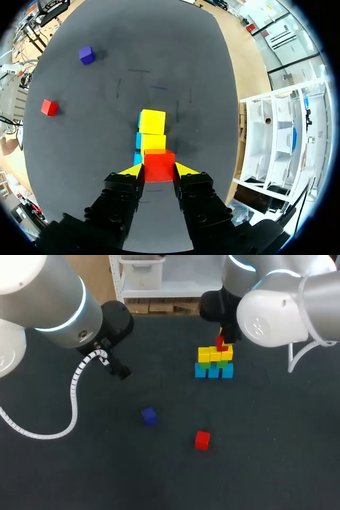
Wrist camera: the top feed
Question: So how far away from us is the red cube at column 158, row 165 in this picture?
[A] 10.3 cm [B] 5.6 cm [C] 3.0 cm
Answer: [A]

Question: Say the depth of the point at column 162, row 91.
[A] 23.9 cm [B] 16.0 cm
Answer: [A]

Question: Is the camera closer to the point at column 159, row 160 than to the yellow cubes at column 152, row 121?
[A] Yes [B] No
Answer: [A]

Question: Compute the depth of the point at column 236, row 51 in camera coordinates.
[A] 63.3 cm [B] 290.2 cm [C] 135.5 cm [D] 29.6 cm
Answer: [C]

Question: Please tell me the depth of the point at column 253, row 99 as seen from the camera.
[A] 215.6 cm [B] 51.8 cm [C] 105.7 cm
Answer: [C]

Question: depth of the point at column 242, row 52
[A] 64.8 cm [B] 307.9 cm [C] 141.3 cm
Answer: [C]

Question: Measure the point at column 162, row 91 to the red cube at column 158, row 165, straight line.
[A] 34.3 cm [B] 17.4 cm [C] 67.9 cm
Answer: [B]

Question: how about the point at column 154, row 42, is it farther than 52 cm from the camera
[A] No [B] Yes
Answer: [A]

